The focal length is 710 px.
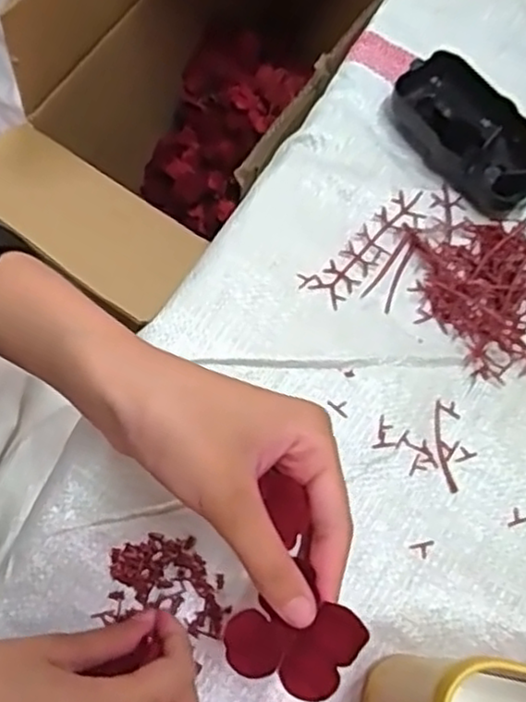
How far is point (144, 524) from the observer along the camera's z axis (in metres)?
0.362

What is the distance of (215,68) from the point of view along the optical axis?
986mm

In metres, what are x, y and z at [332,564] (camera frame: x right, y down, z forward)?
(0.027, 0.086, 0.278)

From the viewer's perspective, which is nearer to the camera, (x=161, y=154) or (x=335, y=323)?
(x=335, y=323)

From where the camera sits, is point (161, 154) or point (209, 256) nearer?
point (209, 256)

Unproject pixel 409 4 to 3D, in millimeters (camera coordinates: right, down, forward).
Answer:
(94, -228, 519)

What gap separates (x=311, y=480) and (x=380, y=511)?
0.115m

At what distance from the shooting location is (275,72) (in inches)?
37.89

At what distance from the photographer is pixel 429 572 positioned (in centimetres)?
36.9

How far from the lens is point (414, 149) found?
0.469 metres

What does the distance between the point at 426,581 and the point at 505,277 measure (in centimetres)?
18.3

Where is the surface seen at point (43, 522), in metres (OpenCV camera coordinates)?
(-0.115, 0.090, 0.353)

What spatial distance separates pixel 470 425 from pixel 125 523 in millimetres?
197

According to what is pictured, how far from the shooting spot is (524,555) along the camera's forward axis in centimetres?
37.8

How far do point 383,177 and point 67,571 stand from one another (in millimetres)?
300

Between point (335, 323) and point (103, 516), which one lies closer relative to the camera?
point (103, 516)

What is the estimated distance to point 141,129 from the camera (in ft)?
3.266

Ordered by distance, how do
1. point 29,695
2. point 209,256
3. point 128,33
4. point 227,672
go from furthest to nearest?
point 128,33 → point 209,256 → point 227,672 → point 29,695

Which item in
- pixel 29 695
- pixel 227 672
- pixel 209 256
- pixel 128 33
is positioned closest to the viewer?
pixel 29 695

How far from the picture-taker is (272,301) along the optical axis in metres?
0.409

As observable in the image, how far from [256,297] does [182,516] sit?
130 mm

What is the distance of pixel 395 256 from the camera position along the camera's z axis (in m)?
0.441

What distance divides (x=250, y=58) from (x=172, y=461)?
87.2cm
